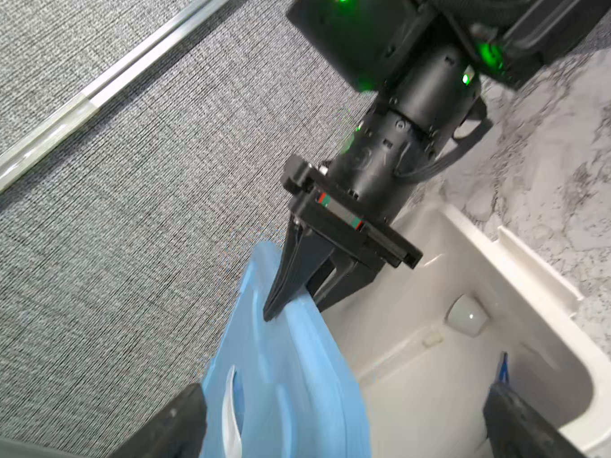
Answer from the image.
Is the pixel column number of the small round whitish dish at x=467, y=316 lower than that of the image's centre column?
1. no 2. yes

1

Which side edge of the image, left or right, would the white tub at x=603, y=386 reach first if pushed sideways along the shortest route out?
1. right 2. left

1

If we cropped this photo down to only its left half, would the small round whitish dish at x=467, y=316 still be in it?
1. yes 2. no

2

